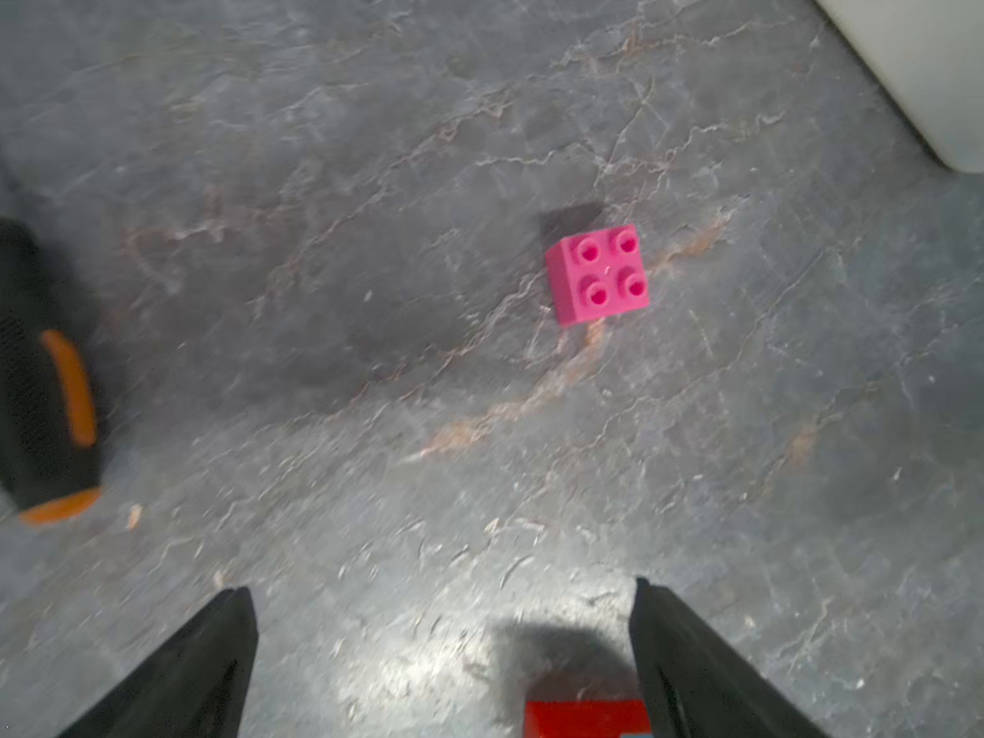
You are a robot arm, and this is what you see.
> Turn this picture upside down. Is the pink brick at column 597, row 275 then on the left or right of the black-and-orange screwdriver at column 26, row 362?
left
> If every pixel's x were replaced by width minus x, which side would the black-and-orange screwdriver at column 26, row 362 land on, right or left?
right
